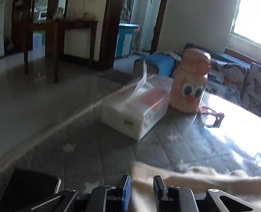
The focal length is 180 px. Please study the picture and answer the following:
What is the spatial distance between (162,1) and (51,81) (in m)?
1.73

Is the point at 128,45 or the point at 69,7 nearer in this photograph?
the point at 69,7

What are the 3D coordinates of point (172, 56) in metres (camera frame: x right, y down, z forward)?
(0.392, -0.482, 1.627)

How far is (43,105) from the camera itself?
1.69 m

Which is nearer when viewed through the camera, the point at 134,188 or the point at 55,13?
the point at 134,188

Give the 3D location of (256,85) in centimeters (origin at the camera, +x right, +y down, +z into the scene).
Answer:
(123.7, -25.7, 142.6)

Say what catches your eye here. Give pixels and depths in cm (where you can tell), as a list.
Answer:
- grey quilted table cover [98,160]: 25.3 cm
- black phone [26,190]: 17.4 cm
- pink cartoon bottle [190,83]: 38.3 cm
- pink cloth [211,114]: 41.8 cm
- tissue box [136,111]: 28.6 cm
- cream garment [207,183]

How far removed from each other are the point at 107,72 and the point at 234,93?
1814mm

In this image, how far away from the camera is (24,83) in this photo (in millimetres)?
2129

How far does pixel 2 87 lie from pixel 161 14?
227.4cm

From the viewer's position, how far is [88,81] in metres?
2.29

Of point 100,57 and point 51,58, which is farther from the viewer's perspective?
point 51,58

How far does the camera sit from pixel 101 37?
2.47 metres

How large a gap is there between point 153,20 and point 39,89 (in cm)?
297.8

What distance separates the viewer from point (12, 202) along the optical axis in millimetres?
155

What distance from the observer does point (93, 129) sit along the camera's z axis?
1.039 ft

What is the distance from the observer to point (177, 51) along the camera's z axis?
6.464 ft

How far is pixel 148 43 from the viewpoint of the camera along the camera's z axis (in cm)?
390.4
